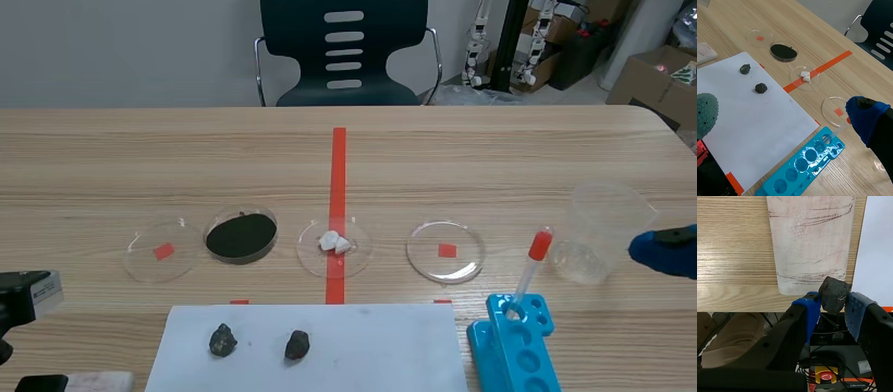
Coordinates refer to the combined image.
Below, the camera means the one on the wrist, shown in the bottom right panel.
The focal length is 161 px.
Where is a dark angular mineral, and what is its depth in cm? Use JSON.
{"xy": [834, 294], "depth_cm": 12.4}
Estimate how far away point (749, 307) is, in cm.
17.5
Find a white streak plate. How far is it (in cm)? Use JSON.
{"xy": [811, 241], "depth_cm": 12.5}
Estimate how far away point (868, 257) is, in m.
0.15
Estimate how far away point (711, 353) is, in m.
0.50
